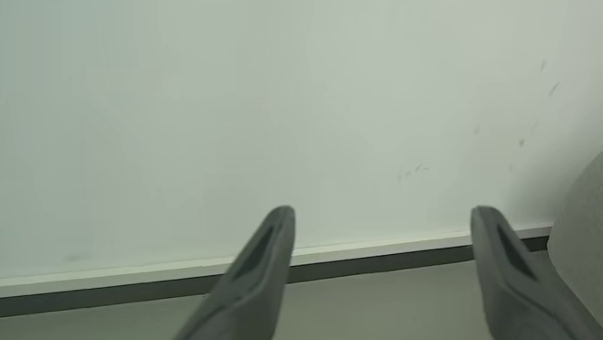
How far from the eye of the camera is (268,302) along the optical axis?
0.305 feet

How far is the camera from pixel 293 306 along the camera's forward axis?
69.9 cm

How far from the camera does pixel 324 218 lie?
0.684 metres

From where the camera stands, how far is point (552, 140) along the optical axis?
0.668 meters

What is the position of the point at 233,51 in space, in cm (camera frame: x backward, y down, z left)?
(-55.3, -13.9, 7.7)

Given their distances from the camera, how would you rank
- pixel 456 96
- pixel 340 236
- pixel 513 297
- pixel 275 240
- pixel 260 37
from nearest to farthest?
pixel 513 297, pixel 275 240, pixel 260 37, pixel 456 96, pixel 340 236

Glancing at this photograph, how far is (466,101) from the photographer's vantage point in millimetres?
619

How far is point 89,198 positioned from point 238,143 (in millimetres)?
206

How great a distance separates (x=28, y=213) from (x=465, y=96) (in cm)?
60.6

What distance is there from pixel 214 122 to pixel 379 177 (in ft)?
0.814

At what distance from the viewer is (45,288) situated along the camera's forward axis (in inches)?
25.88

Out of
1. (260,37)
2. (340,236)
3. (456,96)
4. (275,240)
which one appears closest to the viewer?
(275,240)

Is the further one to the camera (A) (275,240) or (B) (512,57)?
(B) (512,57)

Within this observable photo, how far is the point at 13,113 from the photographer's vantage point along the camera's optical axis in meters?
0.558

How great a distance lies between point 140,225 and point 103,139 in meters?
0.132

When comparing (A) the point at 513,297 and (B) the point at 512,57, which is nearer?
(A) the point at 513,297

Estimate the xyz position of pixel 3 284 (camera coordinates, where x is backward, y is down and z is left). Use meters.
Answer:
(-0.651, 0.158, 0.404)

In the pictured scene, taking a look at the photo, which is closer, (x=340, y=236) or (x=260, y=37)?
(x=260, y=37)

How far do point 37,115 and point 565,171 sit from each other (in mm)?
775

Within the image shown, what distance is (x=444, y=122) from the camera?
631 millimetres

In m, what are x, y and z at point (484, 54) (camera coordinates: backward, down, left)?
(-0.588, -0.162, -0.254)

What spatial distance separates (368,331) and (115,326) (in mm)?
371

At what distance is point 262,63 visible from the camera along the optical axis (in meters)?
0.564
